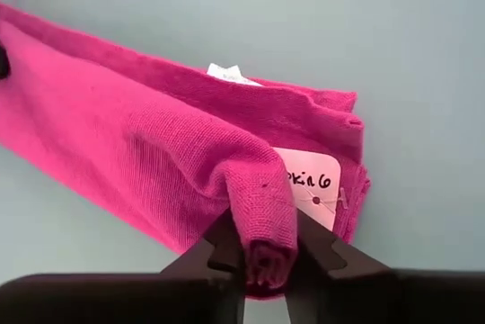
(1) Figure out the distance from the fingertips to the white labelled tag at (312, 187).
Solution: 2.2 cm
